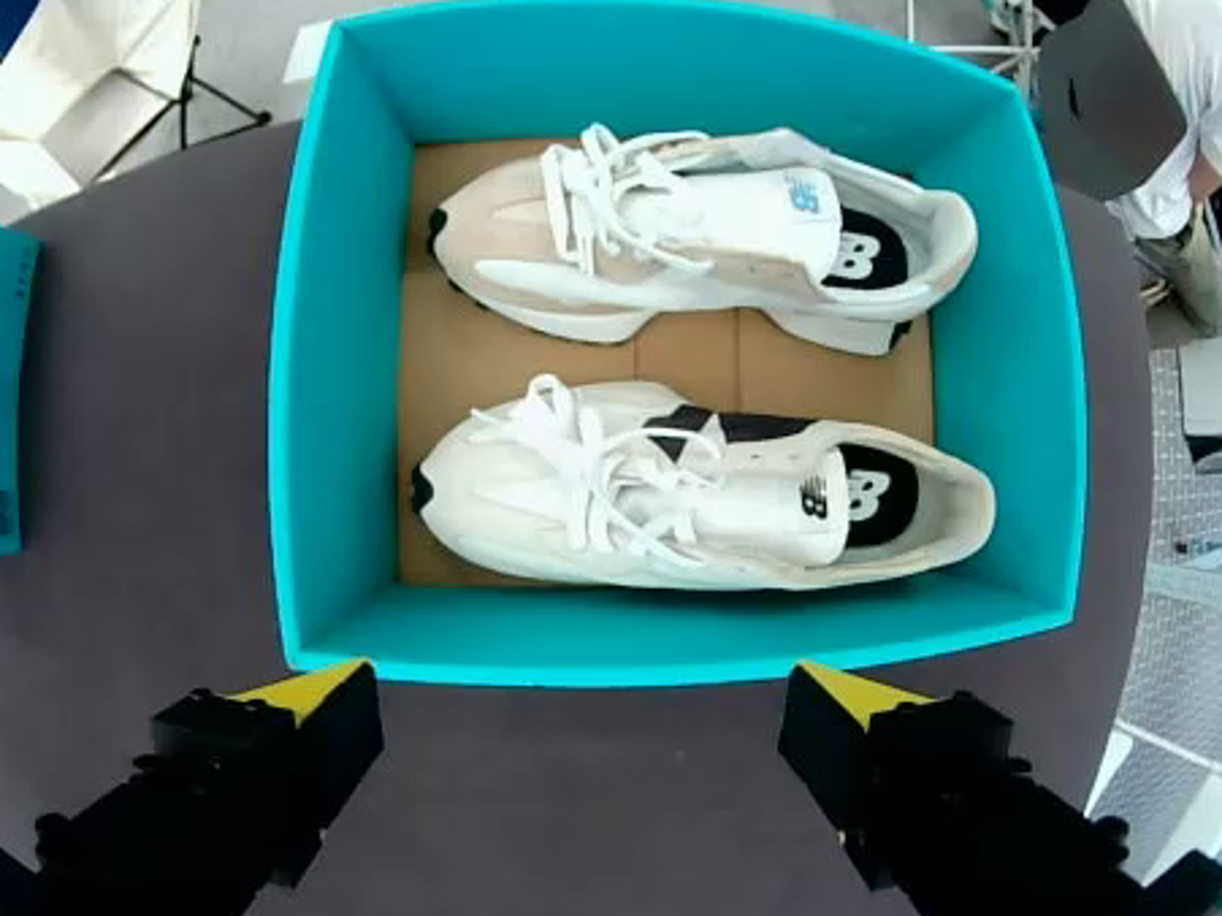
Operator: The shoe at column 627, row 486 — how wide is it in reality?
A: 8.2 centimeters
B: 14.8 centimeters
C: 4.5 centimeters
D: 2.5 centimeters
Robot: A
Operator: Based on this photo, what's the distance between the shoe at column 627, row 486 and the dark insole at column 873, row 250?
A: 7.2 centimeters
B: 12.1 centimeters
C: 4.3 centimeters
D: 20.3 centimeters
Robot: D
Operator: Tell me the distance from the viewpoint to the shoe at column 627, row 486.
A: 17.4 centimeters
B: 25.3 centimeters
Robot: B
